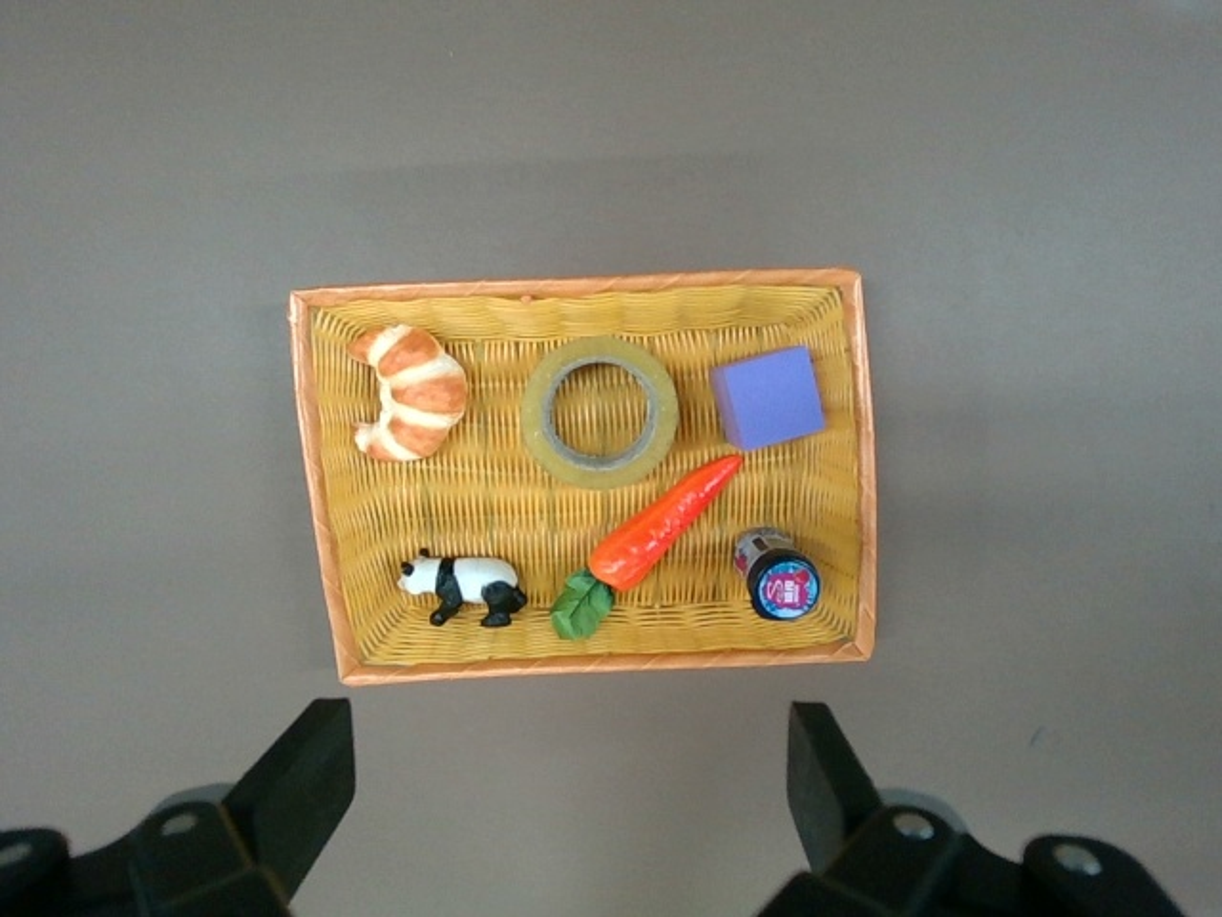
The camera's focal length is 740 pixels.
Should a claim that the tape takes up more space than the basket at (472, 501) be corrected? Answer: Yes
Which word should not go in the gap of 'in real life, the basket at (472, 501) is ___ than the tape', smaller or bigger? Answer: Smaller
